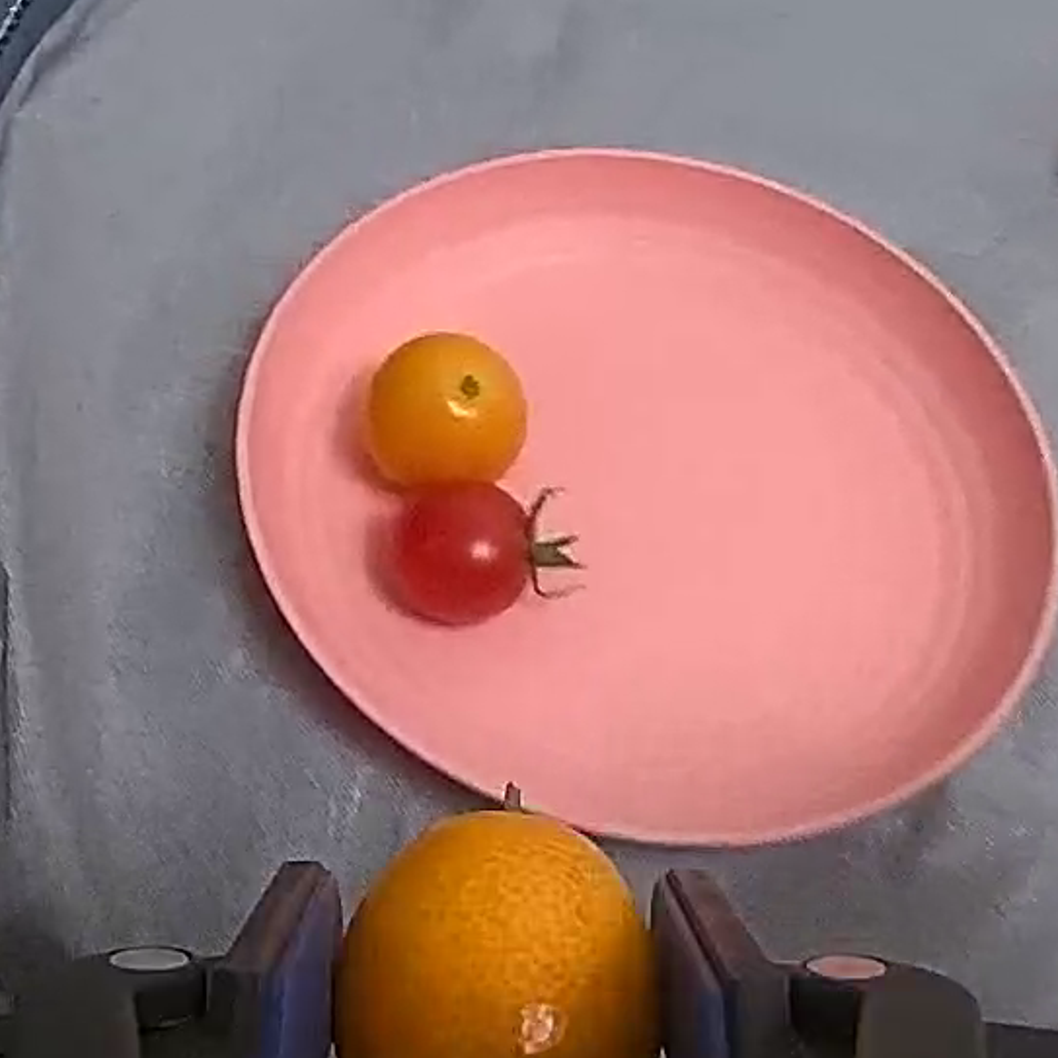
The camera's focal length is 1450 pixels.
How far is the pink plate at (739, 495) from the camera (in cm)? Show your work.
Physical size: about 19.9 cm
Edges: (254, 351), (1052, 642)
Size in the image = sqrt((1052 - 254)^2 + (642 - 351)^2) = 849 px
Distance = focal length * physical size / size in the image = 1450 * 19.9 / 849 = 34.0 cm
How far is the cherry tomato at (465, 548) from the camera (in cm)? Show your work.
Physical size: about 3.6 cm
Edges: (392, 584), (539, 513)
Size in the image = sqrt((539 - 392)^2 + (584 - 513)^2) = 163 px
Distance = focal length * physical size / size in the image = 1450 * 3.6 / 163 = 32.0 cm
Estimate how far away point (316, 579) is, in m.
0.325
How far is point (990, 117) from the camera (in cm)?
46.1
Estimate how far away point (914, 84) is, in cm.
46.5
